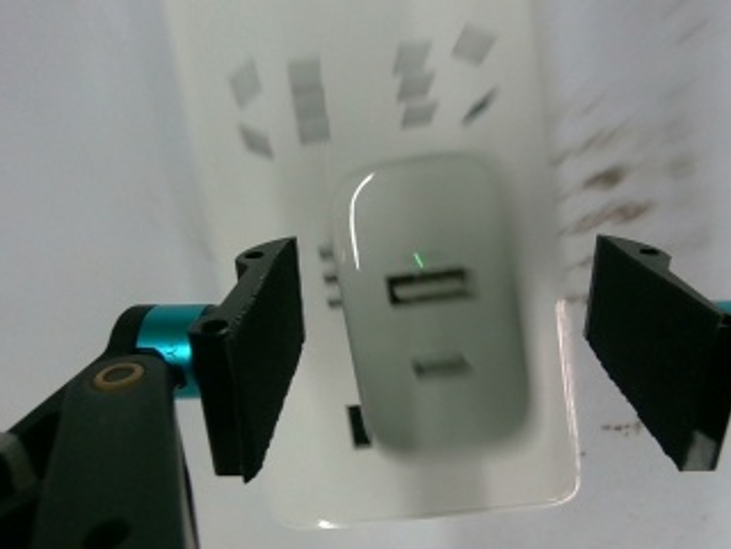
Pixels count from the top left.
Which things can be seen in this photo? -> A white charger with USB ports, a white wall plate with rectangular slots, a marked pale surface, and two black gripper jaws are in view.
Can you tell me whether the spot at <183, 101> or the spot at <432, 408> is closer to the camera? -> the spot at <432, 408>
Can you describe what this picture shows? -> A robot gripper with black jaws is positioned around a white USB charger on a white outlet plate, with brownish smudges on the pale surface beside it.
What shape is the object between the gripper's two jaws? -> It is a rectangle with rounded corners.
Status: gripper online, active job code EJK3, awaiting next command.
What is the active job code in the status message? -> EJK3
